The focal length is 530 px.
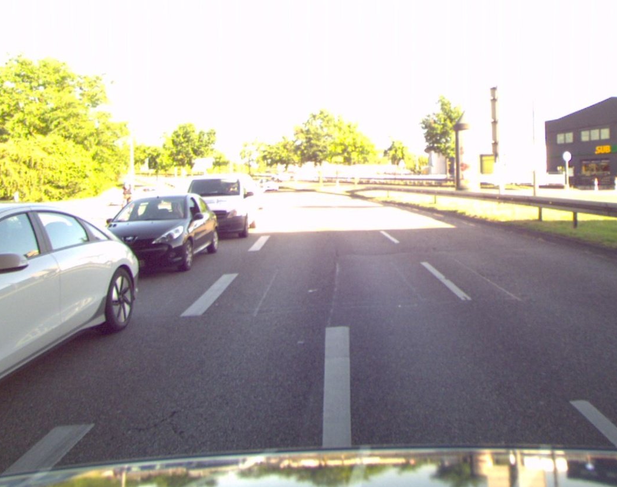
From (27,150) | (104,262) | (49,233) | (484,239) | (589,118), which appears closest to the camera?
(49,233)

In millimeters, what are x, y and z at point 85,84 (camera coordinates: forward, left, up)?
(58034, 23180, 17131)

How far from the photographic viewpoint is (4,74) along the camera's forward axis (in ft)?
178

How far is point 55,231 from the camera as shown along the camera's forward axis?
17.7ft

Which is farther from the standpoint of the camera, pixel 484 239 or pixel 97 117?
pixel 97 117

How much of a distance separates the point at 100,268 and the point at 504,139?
68.7ft

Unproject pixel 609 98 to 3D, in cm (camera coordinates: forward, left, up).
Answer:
(4558, -2810, 1342)

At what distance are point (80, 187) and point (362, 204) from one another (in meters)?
27.6

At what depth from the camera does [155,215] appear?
1160 cm

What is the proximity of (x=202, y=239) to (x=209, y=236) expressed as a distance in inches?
6.9

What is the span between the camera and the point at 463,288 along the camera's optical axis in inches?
304

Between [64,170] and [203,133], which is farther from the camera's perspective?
[203,133]

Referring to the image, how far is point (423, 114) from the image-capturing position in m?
53.1

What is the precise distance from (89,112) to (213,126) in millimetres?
11886

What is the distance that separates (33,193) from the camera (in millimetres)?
45474

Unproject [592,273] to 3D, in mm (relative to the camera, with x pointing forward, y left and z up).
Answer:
(8299, -4648, -479)

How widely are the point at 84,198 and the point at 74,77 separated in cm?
1931

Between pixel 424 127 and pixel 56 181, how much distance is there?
34389 mm

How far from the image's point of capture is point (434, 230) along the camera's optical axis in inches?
612

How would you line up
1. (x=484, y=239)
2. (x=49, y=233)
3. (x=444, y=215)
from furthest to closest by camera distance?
(x=444, y=215)
(x=484, y=239)
(x=49, y=233)

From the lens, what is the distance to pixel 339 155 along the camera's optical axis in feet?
168

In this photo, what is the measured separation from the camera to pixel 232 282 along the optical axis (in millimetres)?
9328

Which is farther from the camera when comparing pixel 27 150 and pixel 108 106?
pixel 108 106
